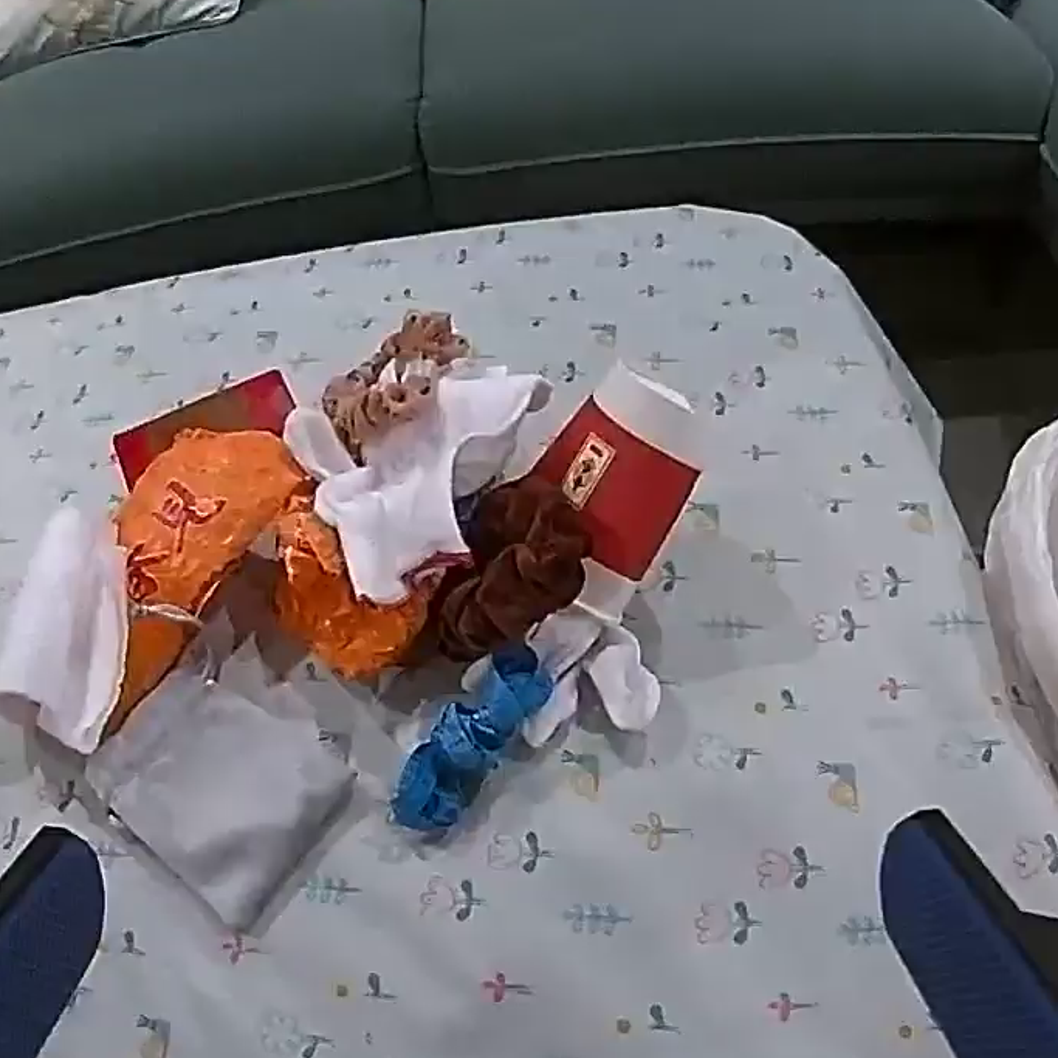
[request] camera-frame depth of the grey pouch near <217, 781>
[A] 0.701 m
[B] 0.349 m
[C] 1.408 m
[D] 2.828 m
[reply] B
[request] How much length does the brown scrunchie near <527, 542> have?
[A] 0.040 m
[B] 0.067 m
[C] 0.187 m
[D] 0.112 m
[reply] B
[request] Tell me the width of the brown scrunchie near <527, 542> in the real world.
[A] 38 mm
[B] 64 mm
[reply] A
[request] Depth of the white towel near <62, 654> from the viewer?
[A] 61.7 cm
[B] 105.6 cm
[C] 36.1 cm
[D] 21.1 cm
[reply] C
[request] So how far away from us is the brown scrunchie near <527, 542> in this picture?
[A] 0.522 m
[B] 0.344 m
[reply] B
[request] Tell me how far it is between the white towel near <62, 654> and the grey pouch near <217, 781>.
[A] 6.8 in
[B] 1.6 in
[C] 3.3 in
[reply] C
